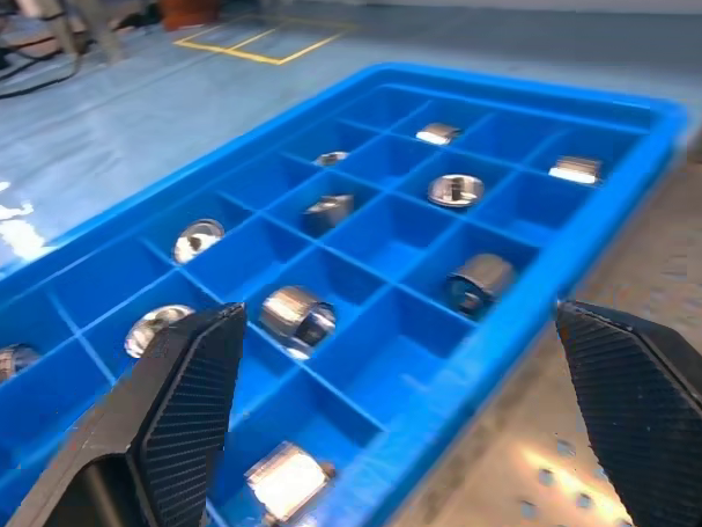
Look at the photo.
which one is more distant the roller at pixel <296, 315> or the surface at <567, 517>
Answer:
the roller at pixel <296, 315>
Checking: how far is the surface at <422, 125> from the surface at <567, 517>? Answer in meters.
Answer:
approx. 0.264 meters
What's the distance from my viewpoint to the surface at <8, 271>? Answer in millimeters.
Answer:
approx. 230 millimeters
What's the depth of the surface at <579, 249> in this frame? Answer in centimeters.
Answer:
approx. 19.0 centimeters
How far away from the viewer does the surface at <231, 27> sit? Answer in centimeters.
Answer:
approx. 83.4 centimeters
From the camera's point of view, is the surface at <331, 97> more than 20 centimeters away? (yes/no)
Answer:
yes
